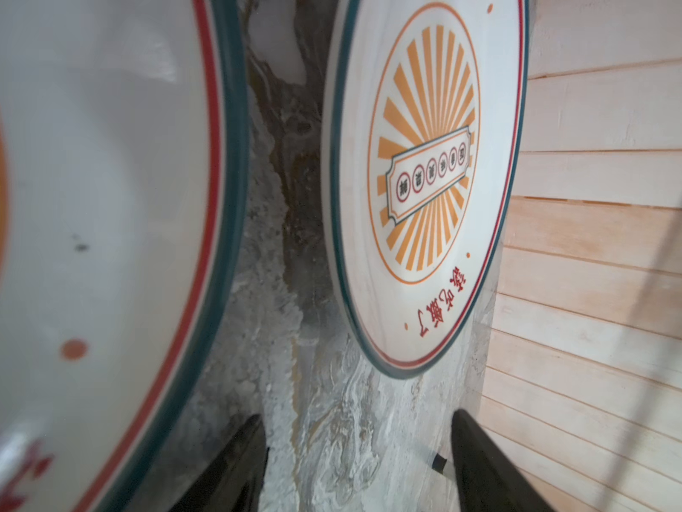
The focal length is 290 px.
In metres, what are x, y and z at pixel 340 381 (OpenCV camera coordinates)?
(0.000, 0.056, 0.135)

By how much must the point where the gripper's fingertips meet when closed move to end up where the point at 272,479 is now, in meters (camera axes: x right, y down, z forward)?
(-0.032, 0.029, 0.020)

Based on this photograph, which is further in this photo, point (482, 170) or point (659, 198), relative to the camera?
point (659, 198)

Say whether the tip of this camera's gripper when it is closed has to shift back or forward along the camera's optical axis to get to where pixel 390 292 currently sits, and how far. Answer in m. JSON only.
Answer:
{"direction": "forward", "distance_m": 0.048}

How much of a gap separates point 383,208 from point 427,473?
1.007ft

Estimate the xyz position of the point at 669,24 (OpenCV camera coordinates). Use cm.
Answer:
(27.5, -18.1, 22.7)

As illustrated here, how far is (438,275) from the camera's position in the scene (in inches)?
7.32

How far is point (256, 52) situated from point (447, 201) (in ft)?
0.446

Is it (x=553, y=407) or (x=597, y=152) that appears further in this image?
(x=553, y=407)

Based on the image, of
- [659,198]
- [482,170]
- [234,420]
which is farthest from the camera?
[659,198]

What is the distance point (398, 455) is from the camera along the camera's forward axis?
0.215m

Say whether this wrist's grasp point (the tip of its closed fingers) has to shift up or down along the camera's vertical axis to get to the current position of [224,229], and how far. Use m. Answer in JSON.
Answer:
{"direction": "up", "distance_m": 0.060}

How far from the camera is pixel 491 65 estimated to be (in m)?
0.170

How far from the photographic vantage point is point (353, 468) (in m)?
0.162

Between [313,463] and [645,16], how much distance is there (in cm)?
40.5

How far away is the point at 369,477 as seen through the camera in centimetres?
18.3

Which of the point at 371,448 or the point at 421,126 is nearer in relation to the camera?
the point at 421,126

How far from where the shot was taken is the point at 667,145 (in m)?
0.252

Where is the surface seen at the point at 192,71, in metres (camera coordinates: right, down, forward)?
(-0.032, -0.037, 0.065)

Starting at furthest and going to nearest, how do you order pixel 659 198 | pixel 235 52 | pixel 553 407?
1. pixel 553 407
2. pixel 659 198
3. pixel 235 52

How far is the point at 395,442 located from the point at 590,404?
377 millimetres

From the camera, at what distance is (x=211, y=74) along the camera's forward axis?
0.223 ft

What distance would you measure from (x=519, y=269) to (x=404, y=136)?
34.0 centimetres

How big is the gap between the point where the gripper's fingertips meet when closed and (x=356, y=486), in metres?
0.110

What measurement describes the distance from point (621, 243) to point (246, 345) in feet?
1.322

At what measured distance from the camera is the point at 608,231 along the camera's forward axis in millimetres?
303

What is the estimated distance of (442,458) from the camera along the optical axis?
12.08 inches
